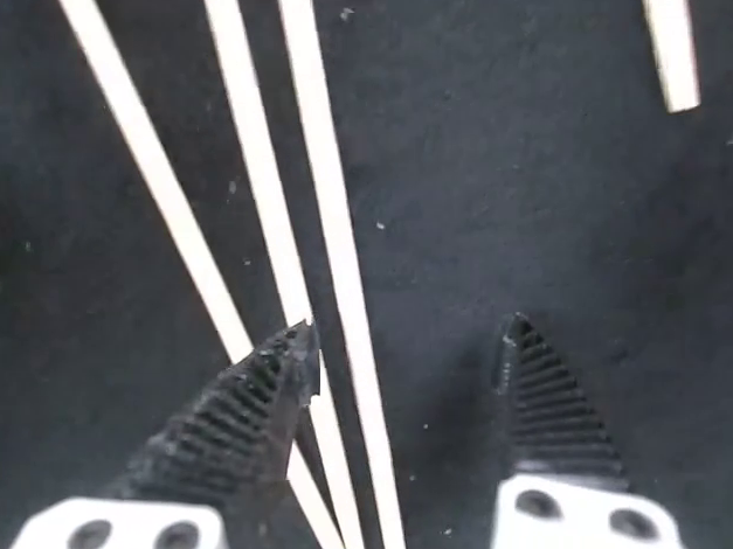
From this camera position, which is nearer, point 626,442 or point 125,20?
point 125,20

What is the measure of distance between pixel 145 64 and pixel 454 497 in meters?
0.136

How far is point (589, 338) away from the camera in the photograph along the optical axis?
0.456ft

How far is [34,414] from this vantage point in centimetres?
13.9

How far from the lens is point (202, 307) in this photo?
132 millimetres

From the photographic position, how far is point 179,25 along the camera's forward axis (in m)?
0.113

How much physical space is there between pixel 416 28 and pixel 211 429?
0.299ft

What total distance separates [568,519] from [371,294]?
0.071 meters

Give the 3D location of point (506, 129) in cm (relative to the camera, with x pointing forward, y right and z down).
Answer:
(12.2, 3.2, -3.3)

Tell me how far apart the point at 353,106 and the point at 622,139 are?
0.063 m

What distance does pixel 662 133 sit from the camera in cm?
12.4

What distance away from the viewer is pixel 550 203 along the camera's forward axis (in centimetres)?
12.8

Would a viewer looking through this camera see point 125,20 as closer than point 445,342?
Yes

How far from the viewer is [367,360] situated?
0.138 metres

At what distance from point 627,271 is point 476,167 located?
4.7 cm

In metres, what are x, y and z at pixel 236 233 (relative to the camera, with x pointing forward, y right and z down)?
(0.127, -0.031, -0.010)

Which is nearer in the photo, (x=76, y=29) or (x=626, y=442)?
(x=76, y=29)

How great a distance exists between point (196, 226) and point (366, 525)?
9.7 cm

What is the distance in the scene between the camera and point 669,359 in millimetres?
142

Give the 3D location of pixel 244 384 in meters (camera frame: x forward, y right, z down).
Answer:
(0.104, -0.024, 0.022)

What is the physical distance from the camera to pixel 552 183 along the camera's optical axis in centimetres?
12.6
